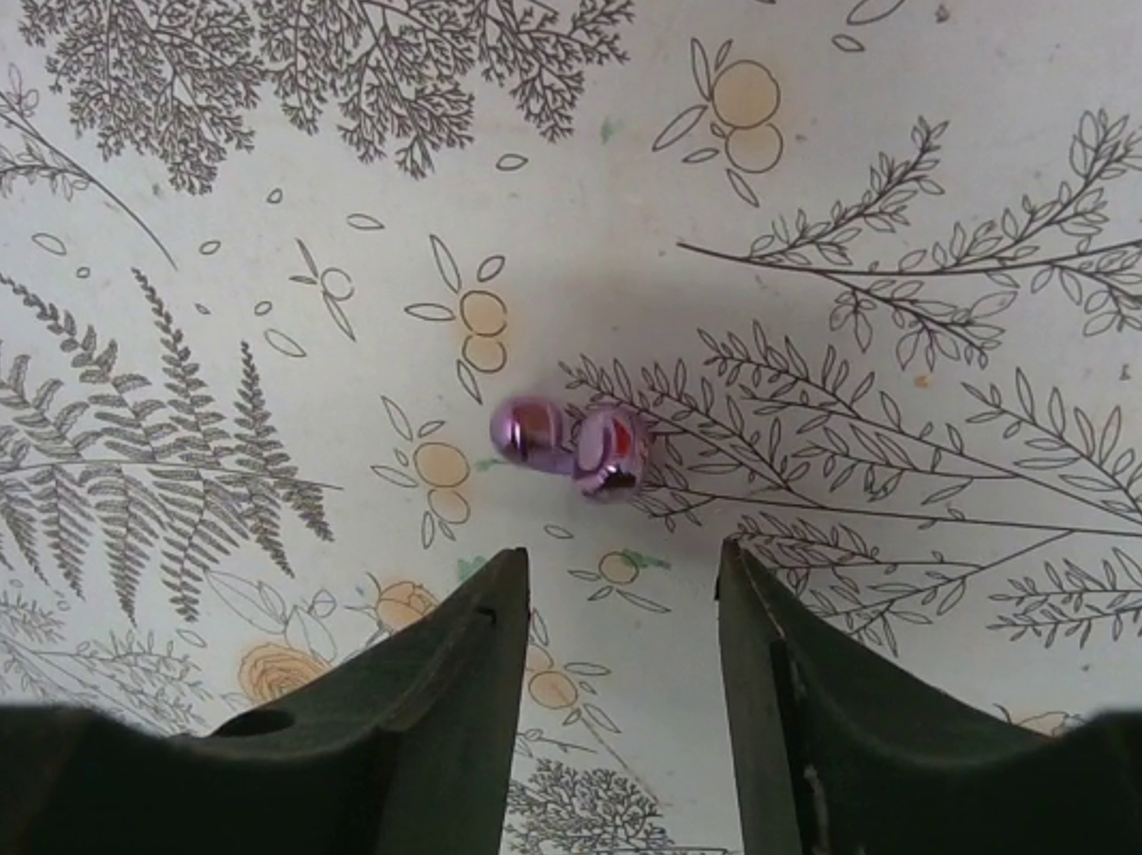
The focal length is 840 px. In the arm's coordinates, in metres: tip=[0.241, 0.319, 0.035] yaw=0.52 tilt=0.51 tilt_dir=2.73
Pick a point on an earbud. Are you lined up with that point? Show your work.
Earbud: at (610, 454)
Going straight down, the gripper lands at: (657, 515)
Error right in the picture ≈ -0.007 m
Error up in the picture ≈ 0.017 m
Picture right, in the arm's axes = (cos(yaw), sin(yaw)) = (cos(0.52), sin(0.52)) = (0.868, 0.497)
Picture up, in the arm's axes = (-sin(yaw), cos(yaw)) = (-0.497, 0.868)
Move = error right · picture right + error up · picture up = -0.007 · (0.868, 0.497) + 0.017 · (-0.497, 0.868) = (-0.015, 0.011) m
New position = tip + move = (0.241, 0.319) + (-0.015, 0.011) = (0.226, 0.330) m
Length of the move = √((-0.015)² + 0.011²) = 0.019 m
Lined up (within 0.02 m)? 0.019 < 0.02, so yes
